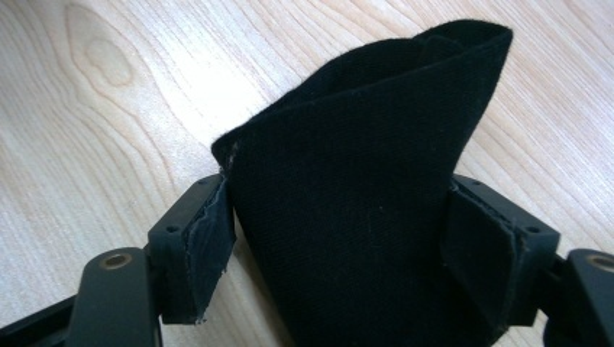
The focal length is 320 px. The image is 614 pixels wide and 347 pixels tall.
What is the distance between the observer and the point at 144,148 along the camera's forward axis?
0.377 feet

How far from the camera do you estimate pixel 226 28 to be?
0.449 ft

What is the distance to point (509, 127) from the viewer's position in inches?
5.68

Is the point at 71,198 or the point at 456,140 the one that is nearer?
the point at 456,140

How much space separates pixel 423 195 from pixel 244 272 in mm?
64

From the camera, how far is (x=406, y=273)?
3.31 inches

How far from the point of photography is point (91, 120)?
11.5 cm

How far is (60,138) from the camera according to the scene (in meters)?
0.11

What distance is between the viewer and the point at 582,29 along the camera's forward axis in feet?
0.57

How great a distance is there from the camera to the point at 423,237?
0.09 meters

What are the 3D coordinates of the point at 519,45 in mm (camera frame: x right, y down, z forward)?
(111, -67, 162)

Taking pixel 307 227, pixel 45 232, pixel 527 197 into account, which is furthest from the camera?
pixel 527 197

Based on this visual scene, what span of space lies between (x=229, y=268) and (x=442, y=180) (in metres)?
0.07

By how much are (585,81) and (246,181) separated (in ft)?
0.61

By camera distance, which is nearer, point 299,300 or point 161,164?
point 299,300

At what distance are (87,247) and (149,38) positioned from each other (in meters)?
0.09

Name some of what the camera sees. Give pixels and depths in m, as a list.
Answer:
- folded black cloth [369,217]: 0.079 m

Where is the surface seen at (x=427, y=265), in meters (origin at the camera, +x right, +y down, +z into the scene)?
(0.034, 0.025, 0.086)
